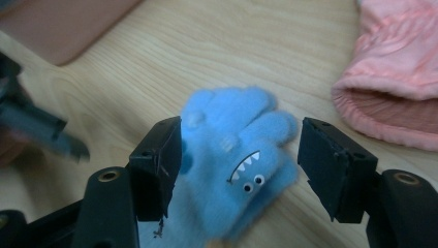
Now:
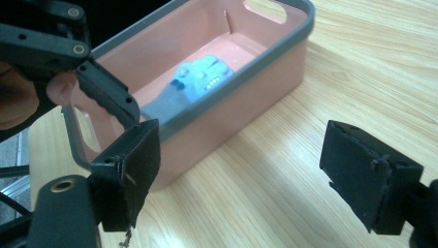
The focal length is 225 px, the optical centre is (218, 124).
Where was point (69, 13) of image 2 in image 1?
moved
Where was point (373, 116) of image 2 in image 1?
out of view
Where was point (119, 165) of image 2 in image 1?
on the gripper
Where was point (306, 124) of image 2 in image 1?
out of view
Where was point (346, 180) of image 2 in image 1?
on the gripper
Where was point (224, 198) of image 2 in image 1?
[127, 46]
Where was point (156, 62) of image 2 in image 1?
out of view
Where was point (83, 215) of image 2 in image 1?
on the gripper
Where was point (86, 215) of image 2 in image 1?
on the gripper
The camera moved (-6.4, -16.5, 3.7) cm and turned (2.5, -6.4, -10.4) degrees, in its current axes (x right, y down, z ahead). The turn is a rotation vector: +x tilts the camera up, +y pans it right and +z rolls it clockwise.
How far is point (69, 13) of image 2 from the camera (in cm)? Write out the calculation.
Match in image 1: it moved, so can't triangulate
Estimated depth: about 11.7 cm
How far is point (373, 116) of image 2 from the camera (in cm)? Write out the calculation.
Match in image 1: out of view, so can't triangulate
Estimated depth: about 23.1 cm
